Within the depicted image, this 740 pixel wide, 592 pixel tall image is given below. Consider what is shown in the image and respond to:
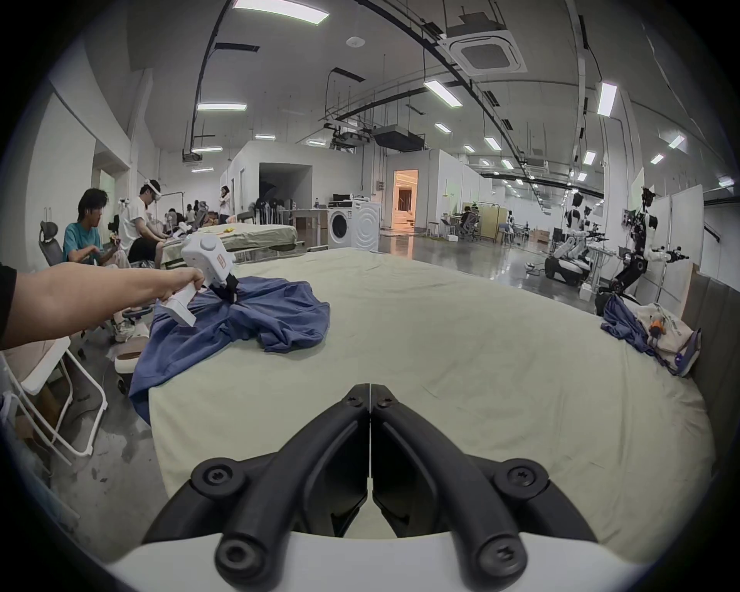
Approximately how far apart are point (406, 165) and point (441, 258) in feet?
15.61

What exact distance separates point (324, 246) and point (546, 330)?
324.3 centimetres

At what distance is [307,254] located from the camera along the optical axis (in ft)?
3.97

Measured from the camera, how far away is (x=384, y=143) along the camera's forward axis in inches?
247.95

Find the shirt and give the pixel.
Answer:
(277, 317)

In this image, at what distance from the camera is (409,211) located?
284.62 inches

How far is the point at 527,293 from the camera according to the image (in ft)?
2.52

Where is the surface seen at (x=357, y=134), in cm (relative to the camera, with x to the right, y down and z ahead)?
(-43.2, -565.9, 633.6)

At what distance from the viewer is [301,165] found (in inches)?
241.90

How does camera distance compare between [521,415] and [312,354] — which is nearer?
[521,415]

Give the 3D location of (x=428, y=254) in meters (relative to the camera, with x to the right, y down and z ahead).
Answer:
(1.169, -0.829, 4.202)

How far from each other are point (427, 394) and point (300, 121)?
27.111 feet

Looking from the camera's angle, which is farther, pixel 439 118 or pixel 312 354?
pixel 439 118

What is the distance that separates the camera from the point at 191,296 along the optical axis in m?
0.37

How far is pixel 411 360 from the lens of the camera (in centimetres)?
37.3

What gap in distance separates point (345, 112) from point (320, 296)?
24.335 ft

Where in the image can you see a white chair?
[52,383]

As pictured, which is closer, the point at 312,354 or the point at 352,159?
the point at 312,354

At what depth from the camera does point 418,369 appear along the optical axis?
350 mm
